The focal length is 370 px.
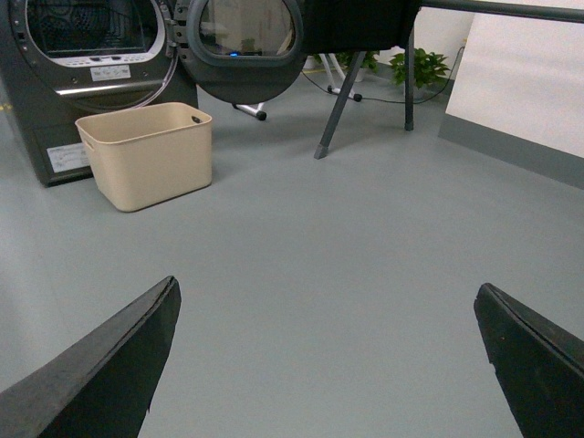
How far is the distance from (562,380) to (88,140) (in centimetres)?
121.4

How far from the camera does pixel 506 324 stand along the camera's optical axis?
3.38 inches

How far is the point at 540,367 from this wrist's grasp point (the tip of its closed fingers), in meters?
0.05

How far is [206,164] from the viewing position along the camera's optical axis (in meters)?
1.26

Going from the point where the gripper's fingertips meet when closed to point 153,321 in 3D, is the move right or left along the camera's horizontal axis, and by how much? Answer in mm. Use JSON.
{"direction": "left", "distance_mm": 42}

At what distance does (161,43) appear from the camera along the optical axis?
1.25m

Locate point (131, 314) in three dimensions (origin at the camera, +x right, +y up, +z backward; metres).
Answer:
(-0.035, -0.020, -0.081)

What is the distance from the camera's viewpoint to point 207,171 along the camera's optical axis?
127.2 centimetres

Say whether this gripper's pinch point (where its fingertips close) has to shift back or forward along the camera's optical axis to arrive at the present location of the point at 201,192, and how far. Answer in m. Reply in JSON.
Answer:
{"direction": "forward", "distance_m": 1.147}

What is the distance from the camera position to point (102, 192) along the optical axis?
3.891 ft

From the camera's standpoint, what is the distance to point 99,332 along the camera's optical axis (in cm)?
7.5

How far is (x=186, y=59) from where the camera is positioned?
123.7cm

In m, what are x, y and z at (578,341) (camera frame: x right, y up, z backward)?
(0.060, -0.025, -0.075)

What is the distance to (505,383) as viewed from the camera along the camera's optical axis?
8.9cm

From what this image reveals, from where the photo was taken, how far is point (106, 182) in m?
1.09

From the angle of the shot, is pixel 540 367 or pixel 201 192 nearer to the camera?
pixel 540 367

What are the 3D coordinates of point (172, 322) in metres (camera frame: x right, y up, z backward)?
(-0.031, -0.026, -0.096)

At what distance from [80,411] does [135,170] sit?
113.0 centimetres

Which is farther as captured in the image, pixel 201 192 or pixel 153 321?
pixel 201 192

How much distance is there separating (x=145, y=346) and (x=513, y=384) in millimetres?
85

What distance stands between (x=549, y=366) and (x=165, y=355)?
8.7 cm

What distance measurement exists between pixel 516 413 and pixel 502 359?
12 mm
